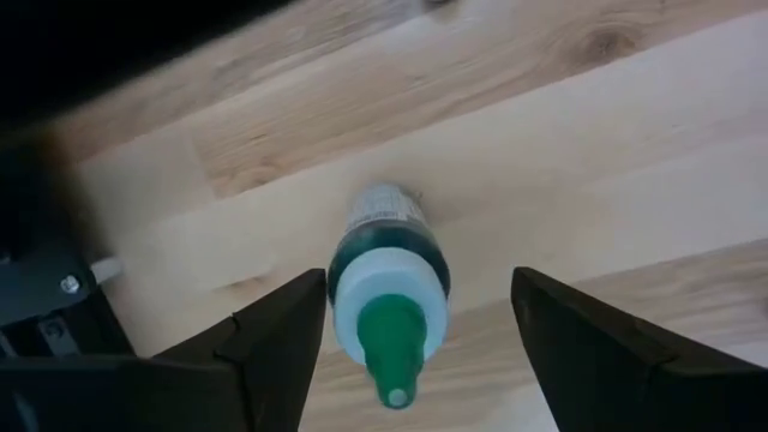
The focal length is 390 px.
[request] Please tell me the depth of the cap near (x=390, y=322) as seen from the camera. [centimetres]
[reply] Approximately 9.2 cm.
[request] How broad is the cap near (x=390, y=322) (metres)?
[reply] The cap near (x=390, y=322): about 0.013 m.
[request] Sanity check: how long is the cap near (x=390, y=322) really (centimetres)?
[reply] around 2.7 cm
